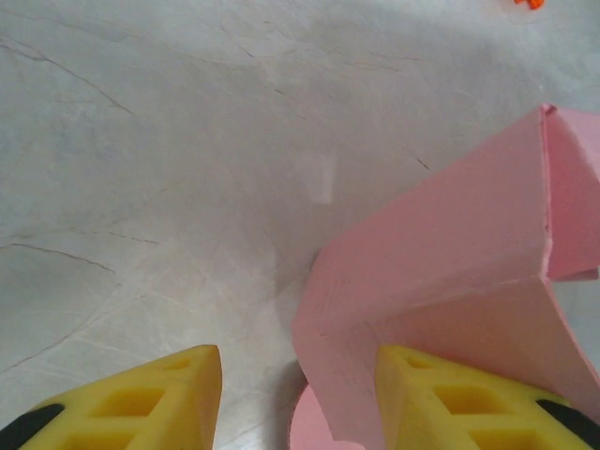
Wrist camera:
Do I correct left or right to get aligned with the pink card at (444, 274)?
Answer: right
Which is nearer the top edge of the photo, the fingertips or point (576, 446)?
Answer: the fingertips
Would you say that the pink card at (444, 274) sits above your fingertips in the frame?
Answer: yes
